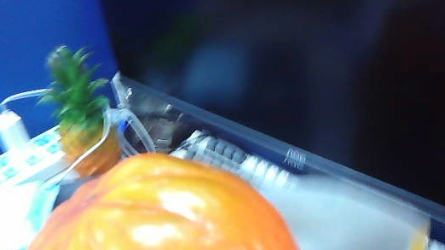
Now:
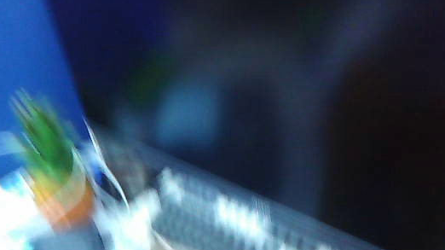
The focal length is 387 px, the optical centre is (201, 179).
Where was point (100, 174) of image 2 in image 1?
[125, 124]
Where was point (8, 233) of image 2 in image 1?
[37, 182]
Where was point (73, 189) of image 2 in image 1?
[100, 140]
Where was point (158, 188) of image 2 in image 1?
[184, 143]
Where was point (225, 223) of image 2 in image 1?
[252, 177]
